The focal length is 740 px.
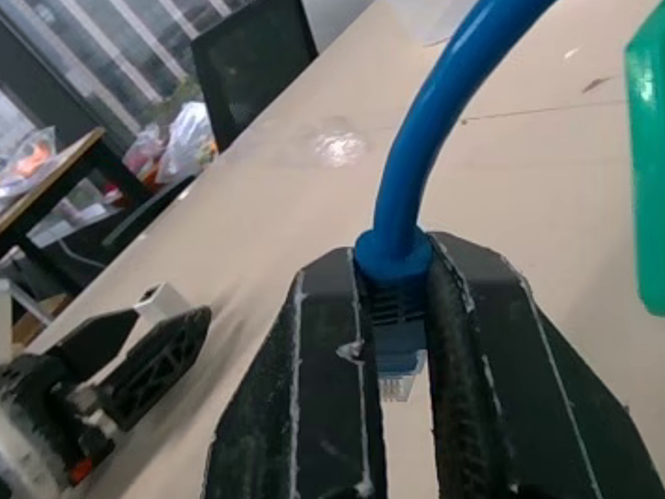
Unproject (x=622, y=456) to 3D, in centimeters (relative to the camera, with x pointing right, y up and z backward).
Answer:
(2.4, -1.7, -6.3)

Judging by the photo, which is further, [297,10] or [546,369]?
[297,10]

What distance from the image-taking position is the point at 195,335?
1.199ft

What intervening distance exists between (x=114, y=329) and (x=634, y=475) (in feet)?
1.090

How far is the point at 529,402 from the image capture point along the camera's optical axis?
2.55 inches

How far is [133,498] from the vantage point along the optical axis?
1.045 ft

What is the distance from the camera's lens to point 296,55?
0.927 metres

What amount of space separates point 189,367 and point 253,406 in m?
0.306

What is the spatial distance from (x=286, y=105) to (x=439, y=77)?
593mm

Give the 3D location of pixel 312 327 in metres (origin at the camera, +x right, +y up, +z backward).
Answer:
(-0.002, -0.008, -0.073)

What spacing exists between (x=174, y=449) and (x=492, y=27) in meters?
0.293

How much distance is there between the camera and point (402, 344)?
0.318 feet

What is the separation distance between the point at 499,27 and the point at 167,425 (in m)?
0.313

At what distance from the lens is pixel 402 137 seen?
3.02 inches

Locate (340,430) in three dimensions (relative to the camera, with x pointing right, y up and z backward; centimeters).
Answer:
(0.1, -1.5, -6.3)

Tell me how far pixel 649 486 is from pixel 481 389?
0.015 metres

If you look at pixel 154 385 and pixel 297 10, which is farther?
pixel 297 10

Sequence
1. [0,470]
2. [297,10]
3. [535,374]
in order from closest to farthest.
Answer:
[535,374]
[0,470]
[297,10]

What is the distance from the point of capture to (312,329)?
0.073m

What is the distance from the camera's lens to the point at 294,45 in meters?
0.923

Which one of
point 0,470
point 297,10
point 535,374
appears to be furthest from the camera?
point 297,10

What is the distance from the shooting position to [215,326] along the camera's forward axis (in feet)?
1.295
